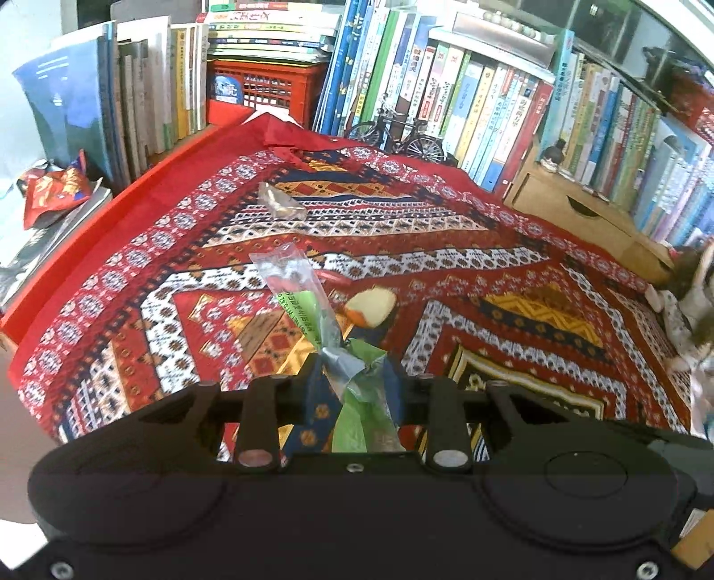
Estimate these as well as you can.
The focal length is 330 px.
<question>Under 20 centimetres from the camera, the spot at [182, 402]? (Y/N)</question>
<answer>Y.</answer>
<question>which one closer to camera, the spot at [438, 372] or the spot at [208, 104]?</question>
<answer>spot at [438, 372]</answer>
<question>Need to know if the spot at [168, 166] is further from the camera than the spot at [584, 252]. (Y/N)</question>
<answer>N.</answer>
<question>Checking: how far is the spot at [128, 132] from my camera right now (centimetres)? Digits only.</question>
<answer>37.0</answer>
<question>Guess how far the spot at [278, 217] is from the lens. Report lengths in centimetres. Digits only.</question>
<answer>40.4</answer>
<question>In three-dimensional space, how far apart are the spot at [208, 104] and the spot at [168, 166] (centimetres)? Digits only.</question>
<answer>23.8</answer>
